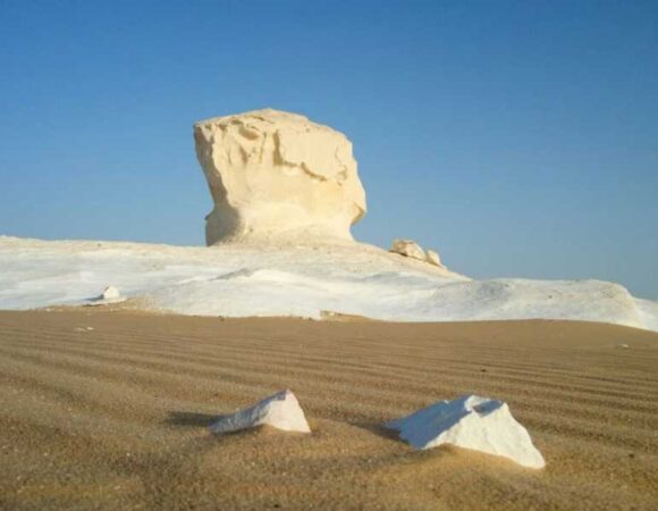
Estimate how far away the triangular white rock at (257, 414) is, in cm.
197.8
